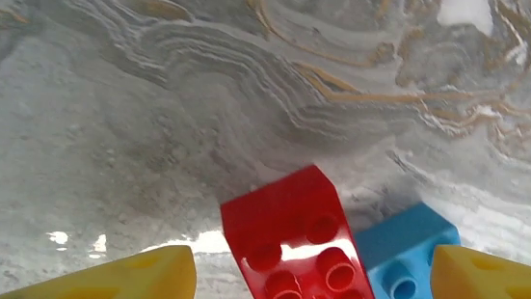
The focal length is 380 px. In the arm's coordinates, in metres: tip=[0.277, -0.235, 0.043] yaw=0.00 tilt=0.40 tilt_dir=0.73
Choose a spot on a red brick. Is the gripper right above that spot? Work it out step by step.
Red brick: pixel (303, 262)
Where the gripper would land: (302, 249)
Error right in the image ~ 0.000 m
Error up in the image ~ -0.005 m
Image right, in the arm's axes = (cos(yaw), sin(yaw)) = (cos(0.00), sin(0.00)) = (1.000, 0.000)
Image up, in the arm's axes = (-sin(yaw), cos(yaw)) = (0.000, 1.000)
Move = error right * image right + error up * image up = 0.000 * (1.000, 0.000) + (-0.005) * (0.000, 1.000) = (0.000, -0.005) m
New position = tip + move = (0.277, -0.235) + (0.000, -0.005) = (0.277, -0.240) m
Length of the move = sqrt(0.000**2 + (-0.005)**2) = 0.005 m
Lined up (within 0.02 m)? 0.005 < 0.02, so yes
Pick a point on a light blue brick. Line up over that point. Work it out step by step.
Light blue brick: pixel (404, 262)
Where the gripper would land: (302, 249)
Error right in the image ~ 0.032 m
Error up in the image ~ -0.010 m
Image right, in the arm's axes = (cos(yaw), sin(yaw)) = (cos(0.00), sin(0.00)) = (1.000, 0.000)
Image up, in the arm's axes = (-sin(yaw), cos(yaw)) = (0.000, 1.000)
Move = error right * image right + error up * image up = 0.032 * (1.000, 0.000) + (-0.010) * (0.000, 1.000) = (0.032, -0.010) m
New position = tip + move = (0.277, -0.235) + (0.032, -0.010) = (0.309, -0.245) m
Length of the move = sqrt(0.032**2 + (-0.010)**2) = 0.034 m
Already lined up (within 0.02 m)? 0.034 >= 0.02, so no
